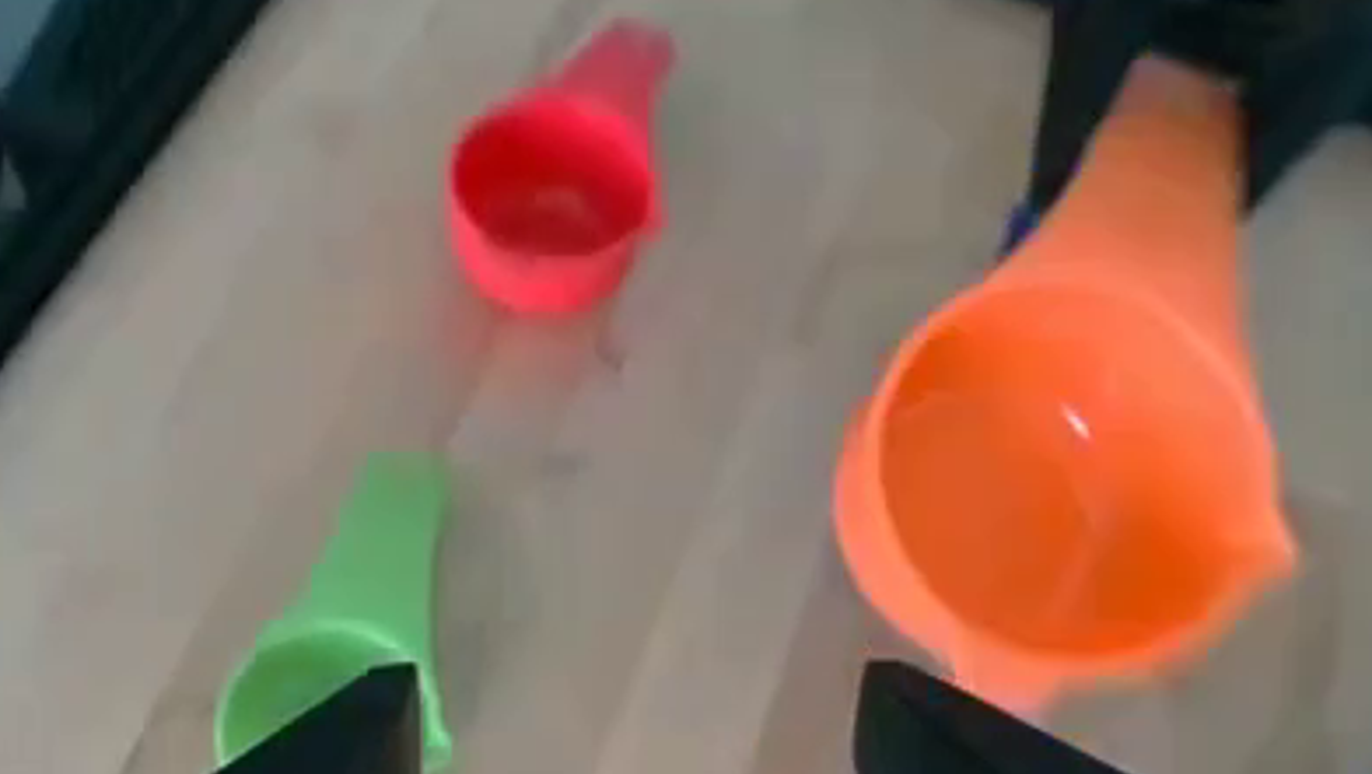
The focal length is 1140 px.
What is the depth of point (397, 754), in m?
0.090
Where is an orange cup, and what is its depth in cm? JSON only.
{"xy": [1062, 485], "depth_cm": 24.1}
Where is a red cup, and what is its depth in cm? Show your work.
Location: (554, 176)
Opposite edges: (544, 314), (565, 63)
Apparent span = √((565 - 544)² + (314 - 63)²) = 252 px
Actual span ≈ 9.8 cm
Distance = focal length × actual span / apparent span = 1140 × 9.8 / 252 = 44.3 cm
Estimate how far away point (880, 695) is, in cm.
10.2
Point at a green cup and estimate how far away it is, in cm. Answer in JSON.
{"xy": [351, 628], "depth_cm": 35.4}
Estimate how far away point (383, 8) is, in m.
0.499
